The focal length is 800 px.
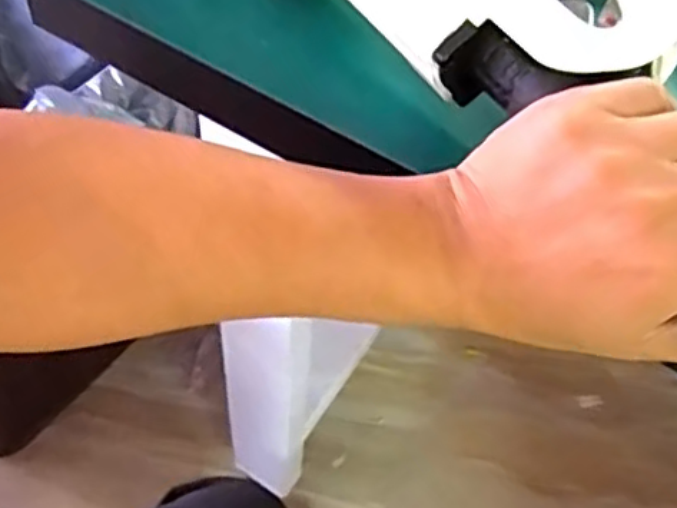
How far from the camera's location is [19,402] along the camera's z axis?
107.6 cm

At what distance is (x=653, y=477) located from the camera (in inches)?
43.80

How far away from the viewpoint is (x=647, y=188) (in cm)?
25.3

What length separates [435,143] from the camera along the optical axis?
36.2 cm

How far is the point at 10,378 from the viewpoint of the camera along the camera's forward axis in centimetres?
106.0

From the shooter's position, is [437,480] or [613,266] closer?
[613,266]

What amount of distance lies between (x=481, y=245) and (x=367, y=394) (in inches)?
35.64

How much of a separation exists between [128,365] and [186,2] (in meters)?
0.838

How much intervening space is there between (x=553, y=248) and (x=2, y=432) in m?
0.988

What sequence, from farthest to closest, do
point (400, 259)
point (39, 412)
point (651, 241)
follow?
point (39, 412)
point (400, 259)
point (651, 241)

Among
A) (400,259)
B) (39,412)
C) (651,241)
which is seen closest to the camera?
(651,241)

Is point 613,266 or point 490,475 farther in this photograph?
point 490,475

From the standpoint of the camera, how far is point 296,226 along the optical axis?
0.913ft

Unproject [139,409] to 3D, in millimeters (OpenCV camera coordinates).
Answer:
(-271, 211, 1141)

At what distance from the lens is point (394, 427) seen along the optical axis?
1.155 metres

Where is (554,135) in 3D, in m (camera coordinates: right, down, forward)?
(0.073, -0.040, 0.266)

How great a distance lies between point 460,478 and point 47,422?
21.89 inches

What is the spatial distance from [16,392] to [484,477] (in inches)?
24.69

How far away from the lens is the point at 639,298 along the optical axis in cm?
25.7

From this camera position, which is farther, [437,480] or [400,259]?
[437,480]

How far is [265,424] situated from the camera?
0.867 metres

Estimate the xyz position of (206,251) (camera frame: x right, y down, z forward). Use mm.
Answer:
(-43, -1, 267)

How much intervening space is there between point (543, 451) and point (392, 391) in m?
0.225
